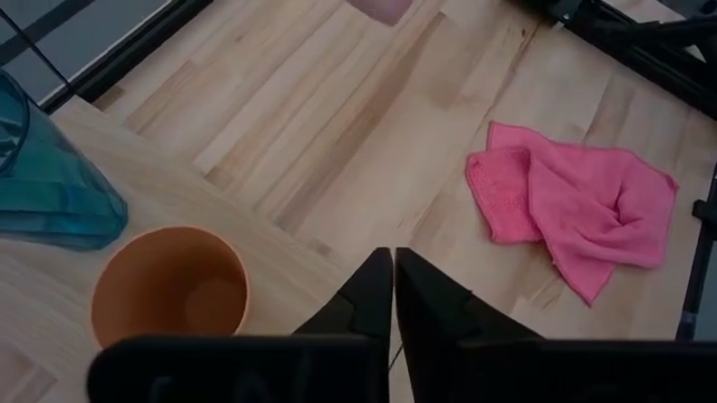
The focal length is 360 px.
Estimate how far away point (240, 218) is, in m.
0.348
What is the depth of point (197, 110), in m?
0.425
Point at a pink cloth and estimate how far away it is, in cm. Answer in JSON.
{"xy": [576, 196], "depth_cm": 45.8}
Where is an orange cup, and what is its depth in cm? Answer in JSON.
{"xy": [173, 284], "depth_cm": 28.7}
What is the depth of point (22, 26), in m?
0.407
